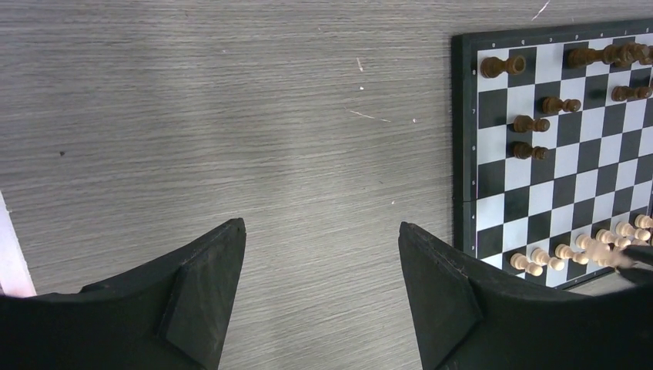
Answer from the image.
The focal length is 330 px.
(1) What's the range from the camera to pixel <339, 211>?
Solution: 280 mm
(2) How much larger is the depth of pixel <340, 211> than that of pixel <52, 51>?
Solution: 86 mm
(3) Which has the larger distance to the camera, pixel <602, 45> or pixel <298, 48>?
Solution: Pixel <602, 45>
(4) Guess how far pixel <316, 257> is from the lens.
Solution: 283 mm
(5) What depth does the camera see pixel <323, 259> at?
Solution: 285 mm
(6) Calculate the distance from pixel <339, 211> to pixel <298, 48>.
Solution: 131 mm
